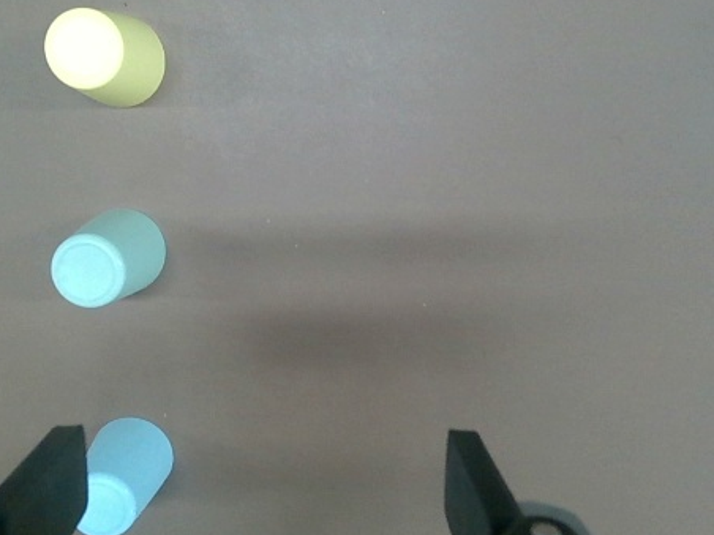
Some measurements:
1. the yellow cup at pixel (108, 54), width
About 2.5 inches
2. Is the width of the blue cup at pixel (111, 259) above 5.5 inches? Answer yes or no.
No
